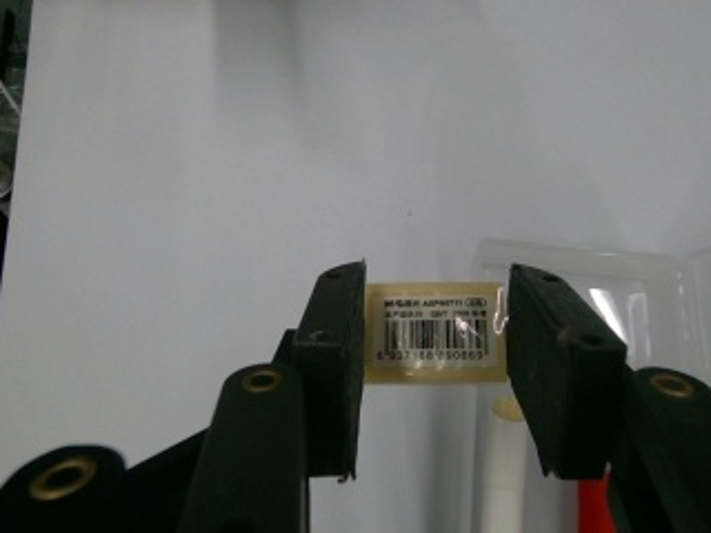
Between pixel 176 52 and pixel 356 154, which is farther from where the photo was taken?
pixel 176 52

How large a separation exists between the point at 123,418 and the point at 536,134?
19.9 cm

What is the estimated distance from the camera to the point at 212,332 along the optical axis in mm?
183

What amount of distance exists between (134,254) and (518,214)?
0.508ft

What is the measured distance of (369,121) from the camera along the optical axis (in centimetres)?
21.4

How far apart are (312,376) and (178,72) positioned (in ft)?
0.675

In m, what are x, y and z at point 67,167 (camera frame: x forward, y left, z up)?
(0.213, 0.122, 0.042)

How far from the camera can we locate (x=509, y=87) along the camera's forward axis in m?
0.218

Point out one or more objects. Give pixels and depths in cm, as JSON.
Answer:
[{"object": "eraser", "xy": [434, 334], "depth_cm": 8.8}]

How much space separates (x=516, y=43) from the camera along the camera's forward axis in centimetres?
22.8

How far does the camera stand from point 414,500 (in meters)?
0.158

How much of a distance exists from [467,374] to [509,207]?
0.126m

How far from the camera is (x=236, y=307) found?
0.186m

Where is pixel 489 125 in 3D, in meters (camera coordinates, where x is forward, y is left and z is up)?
(0.211, -0.060, 0.063)

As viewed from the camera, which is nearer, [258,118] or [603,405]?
[603,405]

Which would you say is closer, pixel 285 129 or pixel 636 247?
pixel 636 247

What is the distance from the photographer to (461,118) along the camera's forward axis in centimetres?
21.3

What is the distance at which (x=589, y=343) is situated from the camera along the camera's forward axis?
6.8cm
